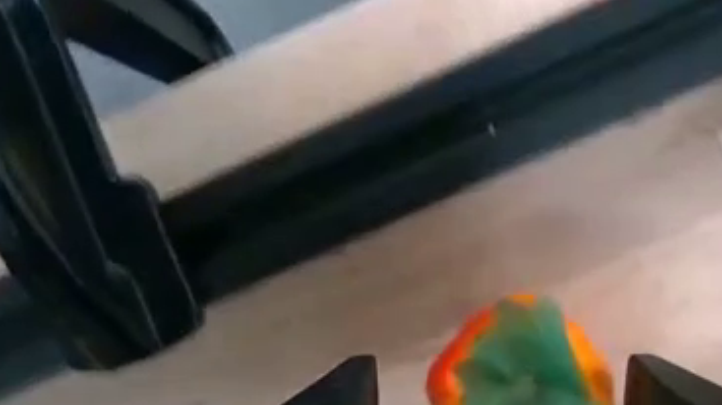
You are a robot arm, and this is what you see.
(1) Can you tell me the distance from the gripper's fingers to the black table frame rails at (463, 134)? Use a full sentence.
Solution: The black table frame rails at (463, 134) lies roughly 4.8 centimetres from the fingertips.
